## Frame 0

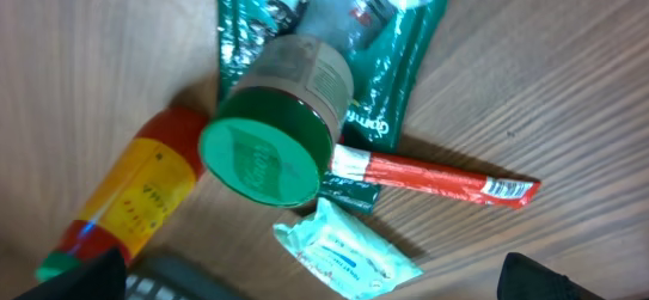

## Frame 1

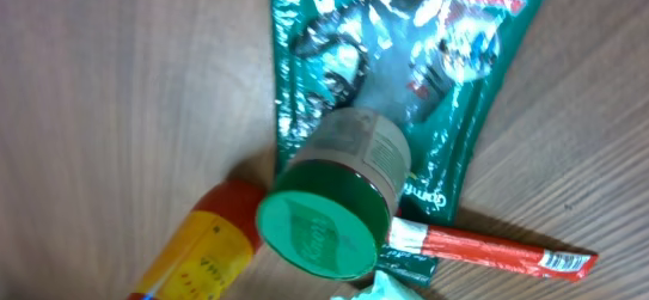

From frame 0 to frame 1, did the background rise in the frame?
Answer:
no
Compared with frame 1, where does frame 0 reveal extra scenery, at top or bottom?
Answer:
bottom
